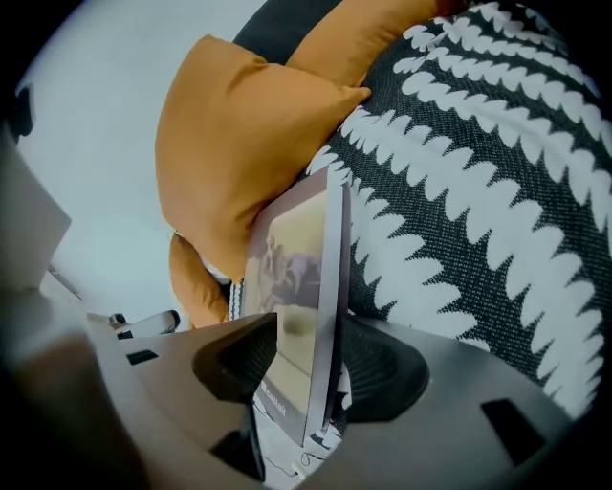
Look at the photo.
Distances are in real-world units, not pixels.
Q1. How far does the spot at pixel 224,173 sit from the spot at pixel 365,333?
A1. Roughly 23.0 cm in a straight line.

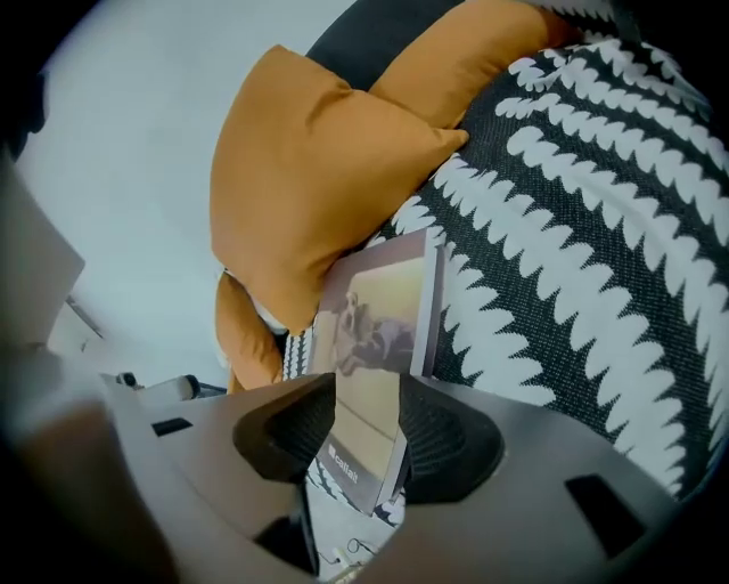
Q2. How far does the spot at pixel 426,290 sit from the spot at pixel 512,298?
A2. Roughly 5.5 cm in a straight line.

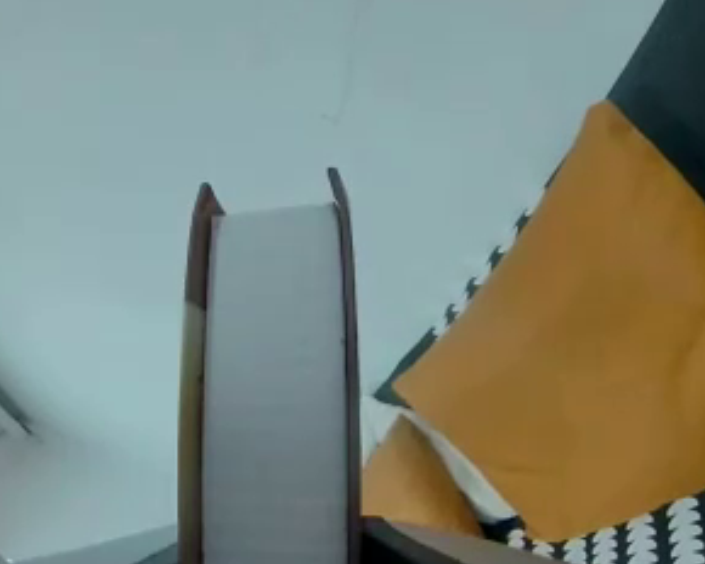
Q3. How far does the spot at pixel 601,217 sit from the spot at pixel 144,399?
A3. Roughly 148.0 cm in a straight line.

